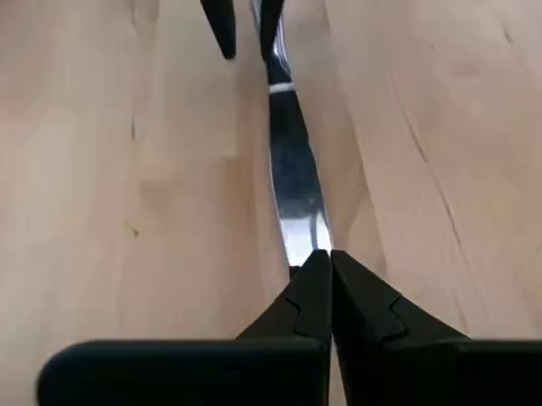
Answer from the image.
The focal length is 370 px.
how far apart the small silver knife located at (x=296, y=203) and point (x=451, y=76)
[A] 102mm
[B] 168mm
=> [A]
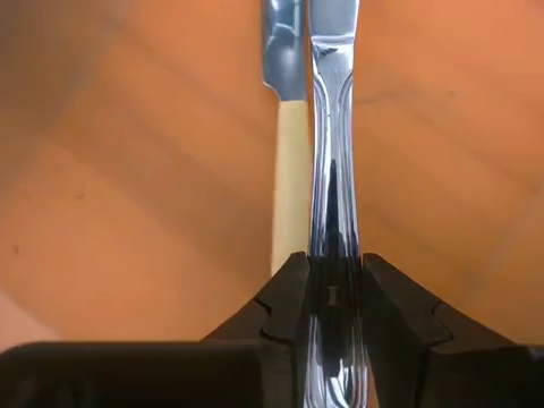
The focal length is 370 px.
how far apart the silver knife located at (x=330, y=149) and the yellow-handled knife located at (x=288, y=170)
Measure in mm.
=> 22mm.
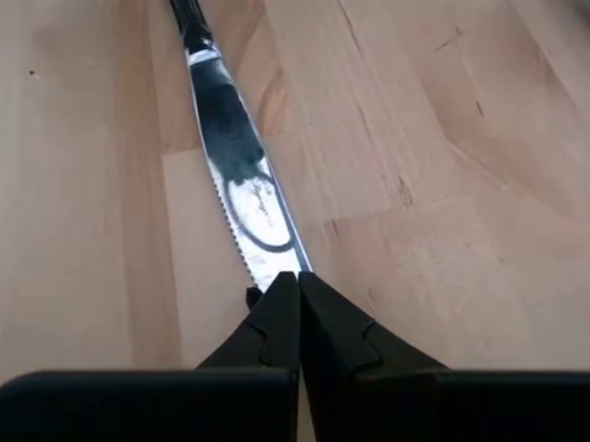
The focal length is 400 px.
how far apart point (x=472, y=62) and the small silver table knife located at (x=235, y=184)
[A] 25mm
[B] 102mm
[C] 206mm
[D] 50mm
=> [B]
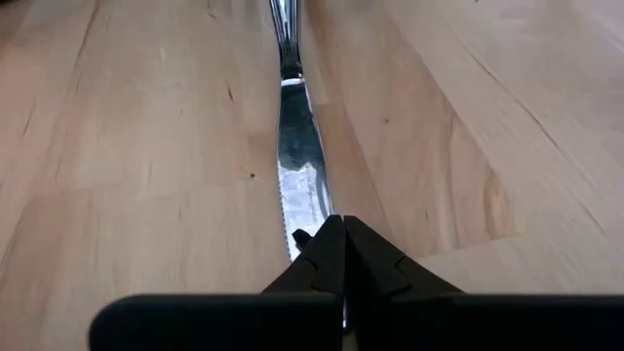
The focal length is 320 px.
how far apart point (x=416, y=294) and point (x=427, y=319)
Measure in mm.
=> 15mm.
